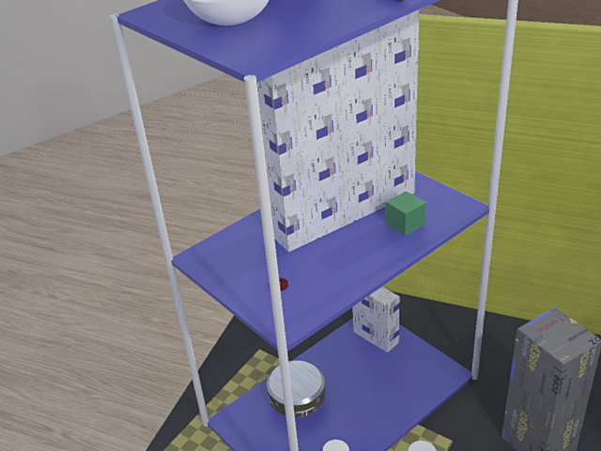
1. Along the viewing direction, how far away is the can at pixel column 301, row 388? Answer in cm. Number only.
107.8
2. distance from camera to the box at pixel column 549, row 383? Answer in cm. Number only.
90.3
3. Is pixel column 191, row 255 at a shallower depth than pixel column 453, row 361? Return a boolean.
True
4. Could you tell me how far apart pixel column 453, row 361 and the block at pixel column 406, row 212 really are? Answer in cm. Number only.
35.9
